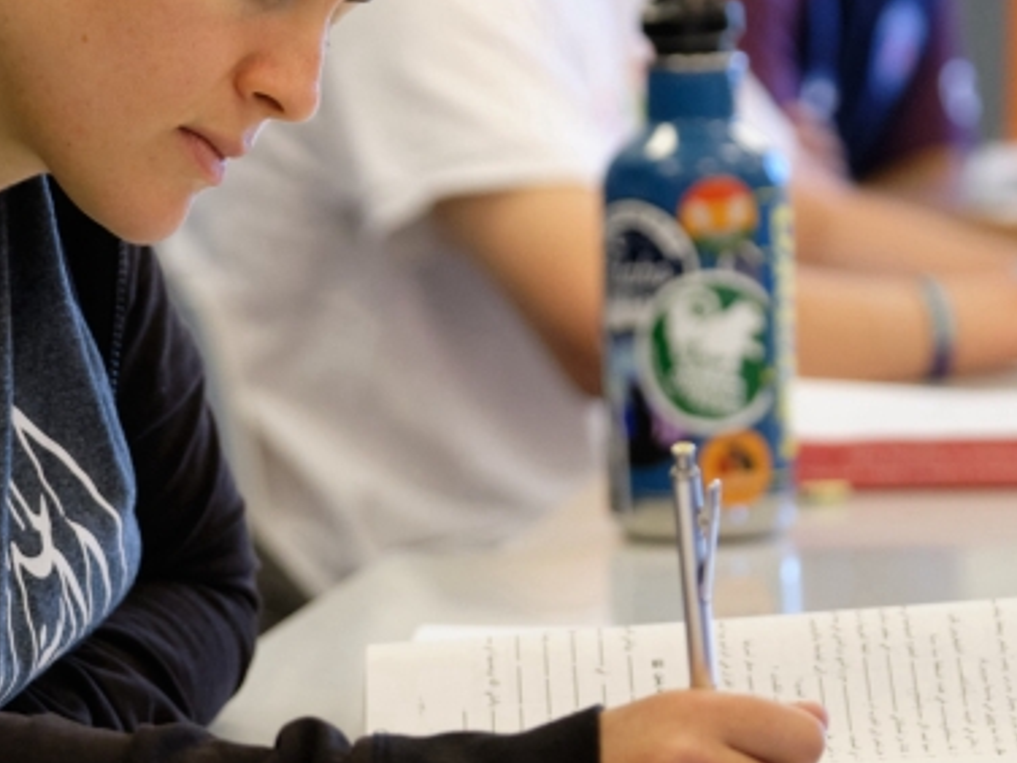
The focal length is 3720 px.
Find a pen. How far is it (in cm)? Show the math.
Position in the image: (693, 561)
Edges: (688, 442), (701, 685)
Apparent span = sqrt((701 - 688)^2 + (685 - 442)^2) = 243 px
True span: about 7.7 cm
Distance = focal length * true span / apparent span = 3720 * 7.7 / 243 = 117.9 cm
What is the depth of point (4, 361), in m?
1.383
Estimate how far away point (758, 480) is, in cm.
166.8
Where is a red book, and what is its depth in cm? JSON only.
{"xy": [1007, 431], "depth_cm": 186.9}
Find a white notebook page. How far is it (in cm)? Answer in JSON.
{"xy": [834, 664], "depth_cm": 135.2}
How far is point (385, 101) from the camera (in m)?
2.107
